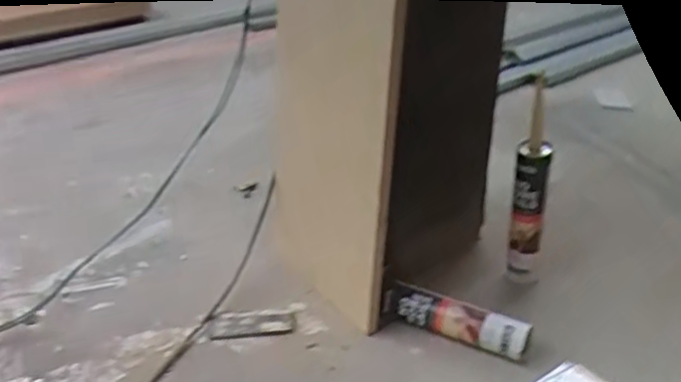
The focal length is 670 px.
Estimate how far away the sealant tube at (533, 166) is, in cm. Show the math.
Opposite edges: (544, 75), (515, 282)
Actual span ≈ 28.1 cm
Apparent span = √((544 − 515)² + (282 − 75)²) = 209 px
Distance from the camera = focal length × actual span ÷ apparent span = 670 × 28.1 ÷ 209 = 90.1 cm
